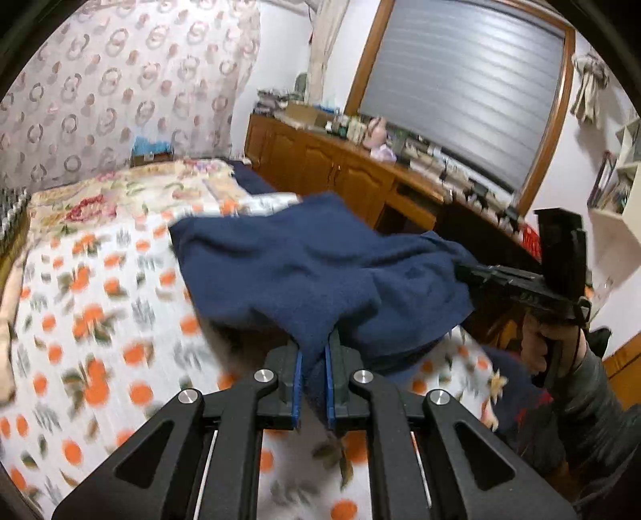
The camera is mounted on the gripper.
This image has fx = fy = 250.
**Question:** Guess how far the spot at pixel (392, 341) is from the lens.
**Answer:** Around 160 millimeters

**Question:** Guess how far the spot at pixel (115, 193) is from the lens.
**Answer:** Around 806 millimeters

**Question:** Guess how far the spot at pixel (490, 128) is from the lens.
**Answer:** Around 1070 millimeters

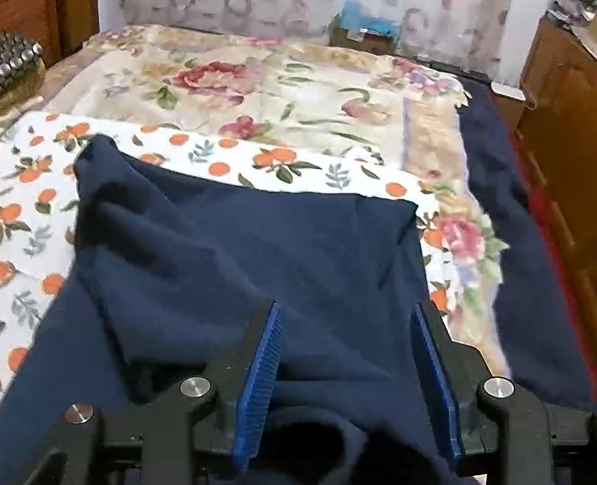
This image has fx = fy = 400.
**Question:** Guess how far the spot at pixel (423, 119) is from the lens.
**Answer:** Around 1070 millimeters

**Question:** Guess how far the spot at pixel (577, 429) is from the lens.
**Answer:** Around 62 millimeters

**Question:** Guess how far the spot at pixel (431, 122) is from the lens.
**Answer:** Around 1060 millimeters

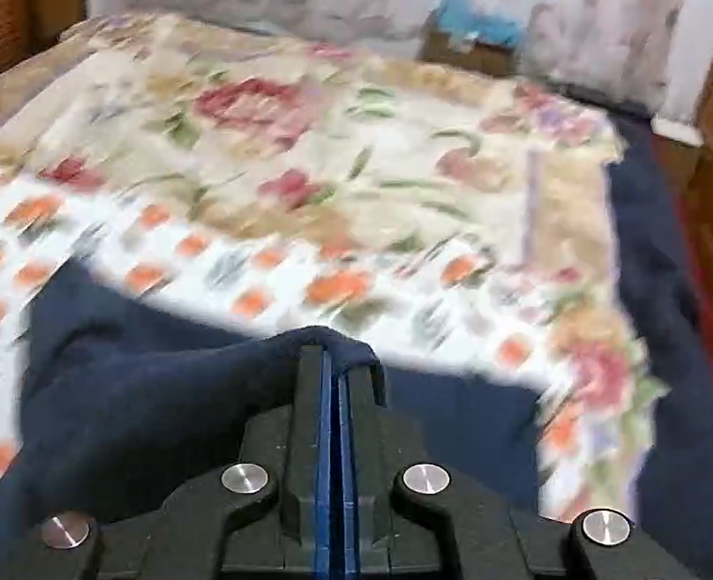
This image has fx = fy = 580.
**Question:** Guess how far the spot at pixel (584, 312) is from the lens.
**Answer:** Around 785 millimeters

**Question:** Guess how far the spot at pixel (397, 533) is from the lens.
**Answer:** Around 79 millimeters

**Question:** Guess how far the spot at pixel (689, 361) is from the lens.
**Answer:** Around 743 millimeters

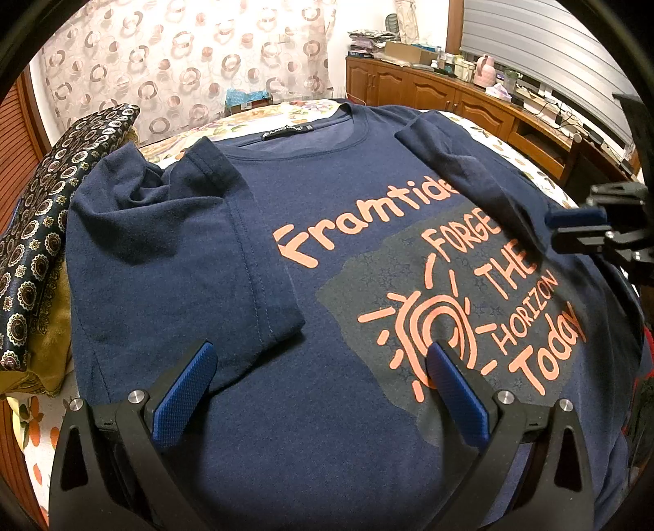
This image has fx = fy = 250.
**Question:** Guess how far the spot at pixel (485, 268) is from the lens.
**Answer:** Around 148 millimeters

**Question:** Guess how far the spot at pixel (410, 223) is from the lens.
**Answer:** Around 171 millimeters

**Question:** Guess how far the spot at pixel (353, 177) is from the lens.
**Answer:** Around 204 millimeters

